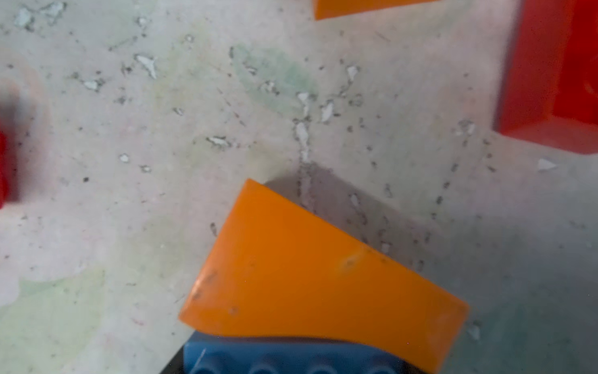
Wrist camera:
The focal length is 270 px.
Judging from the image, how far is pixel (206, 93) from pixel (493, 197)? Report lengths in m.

0.111

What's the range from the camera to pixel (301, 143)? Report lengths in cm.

10.1

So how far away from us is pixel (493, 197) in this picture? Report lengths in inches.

4.0

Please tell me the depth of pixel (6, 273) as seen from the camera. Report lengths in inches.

3.8

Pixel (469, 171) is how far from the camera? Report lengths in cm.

10.2

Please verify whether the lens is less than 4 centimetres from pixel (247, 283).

No

